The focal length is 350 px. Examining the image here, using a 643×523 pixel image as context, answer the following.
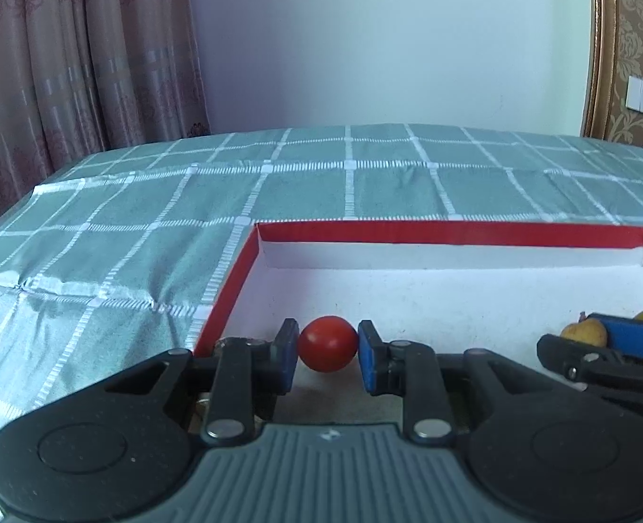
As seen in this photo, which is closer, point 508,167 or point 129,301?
point 129,301

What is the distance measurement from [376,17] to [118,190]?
836 millimetres

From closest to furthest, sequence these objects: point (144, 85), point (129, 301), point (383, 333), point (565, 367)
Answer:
1. point (565, 367)
2. point (383, 333)
3. point (129, 301)
4. point (144, 85)

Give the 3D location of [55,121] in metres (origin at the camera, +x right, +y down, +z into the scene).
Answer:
(-0.609, -0.305, 0.584)

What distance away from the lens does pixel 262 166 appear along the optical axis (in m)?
0.383

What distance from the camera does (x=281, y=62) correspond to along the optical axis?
0.965 meters

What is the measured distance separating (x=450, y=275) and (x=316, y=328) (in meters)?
0.115

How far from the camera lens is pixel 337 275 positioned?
8.93 inches

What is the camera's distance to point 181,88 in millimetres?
1019

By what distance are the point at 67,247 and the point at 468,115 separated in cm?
99.5

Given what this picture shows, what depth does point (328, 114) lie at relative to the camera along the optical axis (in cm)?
102.8

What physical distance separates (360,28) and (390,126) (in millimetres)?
568

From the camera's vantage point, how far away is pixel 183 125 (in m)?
1.116

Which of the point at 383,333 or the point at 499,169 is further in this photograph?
the point at 499,169

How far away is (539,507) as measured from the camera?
0.119 ft

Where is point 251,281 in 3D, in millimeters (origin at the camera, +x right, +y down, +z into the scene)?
(-42, 12, 209)

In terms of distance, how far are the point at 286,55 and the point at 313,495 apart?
112.3 cm

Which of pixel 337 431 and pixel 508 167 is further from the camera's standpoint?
pixel 508 167

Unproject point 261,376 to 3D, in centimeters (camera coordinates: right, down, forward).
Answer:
(-1.8, 3.4, 9.9)

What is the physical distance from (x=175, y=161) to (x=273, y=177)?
16.5 cm

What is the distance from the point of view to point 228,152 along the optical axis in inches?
17.26

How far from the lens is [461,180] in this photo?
0.336 meters

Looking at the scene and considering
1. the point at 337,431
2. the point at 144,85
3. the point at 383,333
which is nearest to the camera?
the point at 337,431
